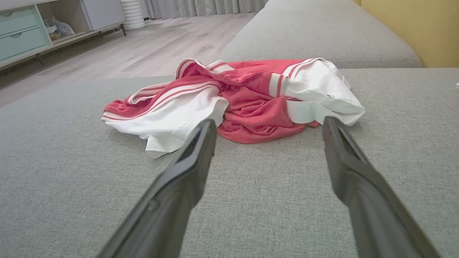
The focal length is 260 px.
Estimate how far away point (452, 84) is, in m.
0.38
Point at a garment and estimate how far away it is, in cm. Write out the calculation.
Pixel: (263, 96)
Opposite edges: (101, 118), (347, 83)
Apparent span = √((347 - 101)² + (118 - 83)²) = 248 px
Physical span ≈ 30.4 cm
Depth = focal length × physical span / apparent span = 260 × 30.4 / 248 = 31.9 cm
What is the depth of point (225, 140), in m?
0.29
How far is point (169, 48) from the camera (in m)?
2.29
